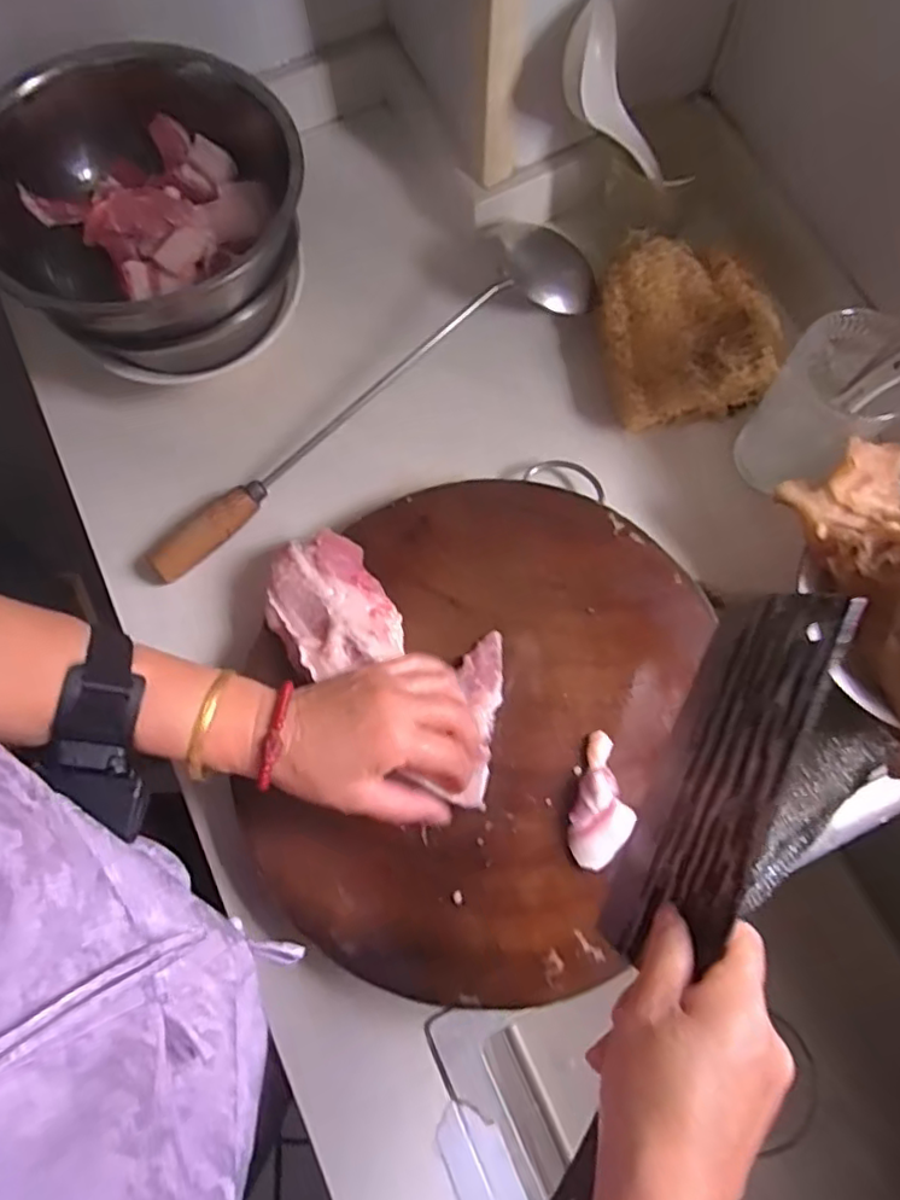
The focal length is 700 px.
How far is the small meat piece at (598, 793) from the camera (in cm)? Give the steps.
Opposite edges: (611, 740), (580, 868)
True span ≈ 8.3 cm
Span in the image = √((611 - 580)² + (868 - 740)²) = 132 px
Depth = focal length · true span / span in the image = 700 · 8.3 / 132 = 44.0 cm
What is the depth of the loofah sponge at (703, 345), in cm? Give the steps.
Opposite edges: (649, 234), (649, 430)
True span ≈ 15.1 cm
Span in the image = 430 - 234 = 196 px
Depth = focal length · true span / span in the image = 700 · 15.1 / 196 = 53.9 cm
